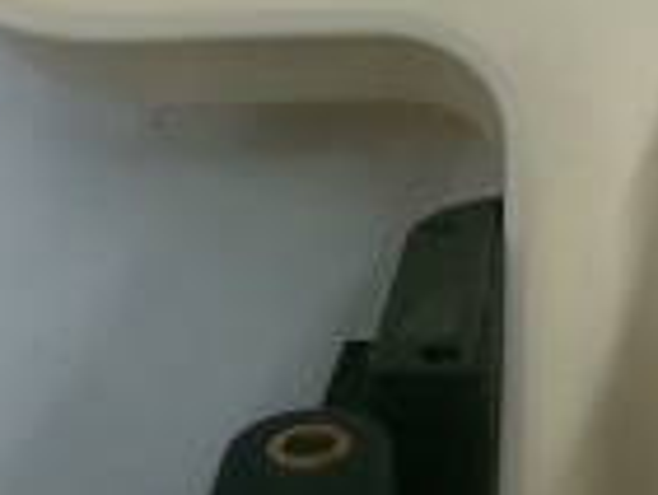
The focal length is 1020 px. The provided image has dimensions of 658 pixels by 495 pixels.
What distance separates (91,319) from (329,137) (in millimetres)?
43

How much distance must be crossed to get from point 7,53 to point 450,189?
7.1 centimetres

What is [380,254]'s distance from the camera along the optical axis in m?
0.15

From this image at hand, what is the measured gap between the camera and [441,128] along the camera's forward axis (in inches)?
5.84

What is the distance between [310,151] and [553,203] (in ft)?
0.18

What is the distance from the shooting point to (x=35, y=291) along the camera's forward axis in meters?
0.16

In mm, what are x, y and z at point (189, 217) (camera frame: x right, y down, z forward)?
(-19, -4, 156)

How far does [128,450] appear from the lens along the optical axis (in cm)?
15.1

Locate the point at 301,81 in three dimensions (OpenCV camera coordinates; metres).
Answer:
(-0.002, -0.017, 0.107)

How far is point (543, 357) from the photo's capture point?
96 mm

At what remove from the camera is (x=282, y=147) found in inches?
6.07

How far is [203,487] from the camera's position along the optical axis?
0.15 meters

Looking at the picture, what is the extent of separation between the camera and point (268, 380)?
0.489 ft

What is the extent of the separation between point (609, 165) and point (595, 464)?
0.110ft

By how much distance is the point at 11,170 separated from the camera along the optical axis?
162mm

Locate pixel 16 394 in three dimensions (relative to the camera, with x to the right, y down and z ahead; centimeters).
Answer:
(-4.3, 2.1, 15.6)

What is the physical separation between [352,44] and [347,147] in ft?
0.18

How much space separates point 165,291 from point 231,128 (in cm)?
2.6
